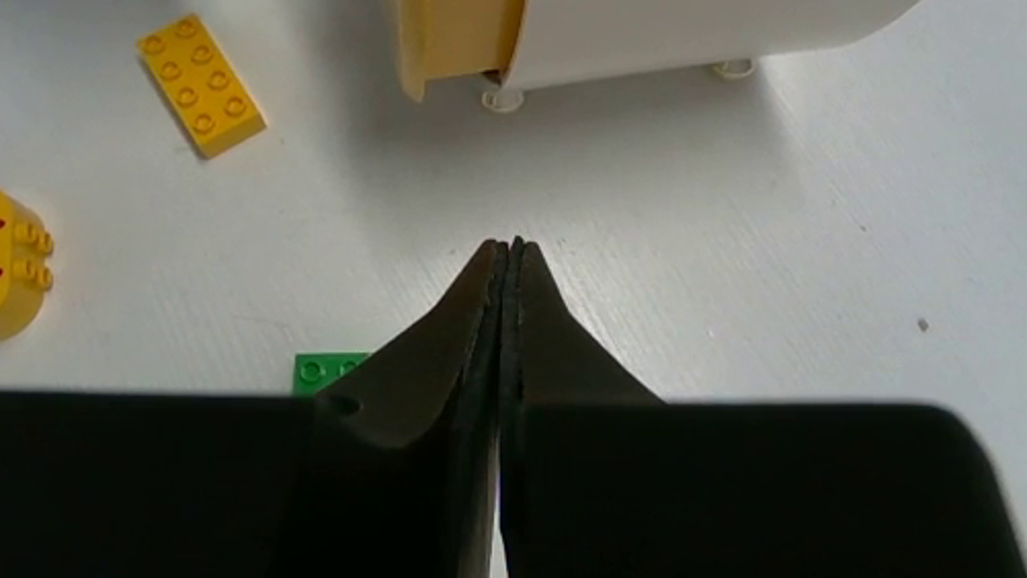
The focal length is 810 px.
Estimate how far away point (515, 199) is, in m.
0.397
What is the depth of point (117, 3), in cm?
40.5
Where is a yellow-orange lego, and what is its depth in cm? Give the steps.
Position in the image: (189, 68)
Edges: (164, 27), (236, 144)
Size in the image = sqrt((236 - 164)^2 + (144 - 27)^2) = 137 px
True size: about 6.7 cm
Depth = focal length * true size / size in the image = 810 * 6.7 / 137 = 39.6 cm
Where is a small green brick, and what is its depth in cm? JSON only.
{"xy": [312, 369], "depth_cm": 33.9}
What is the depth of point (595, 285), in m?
0.387
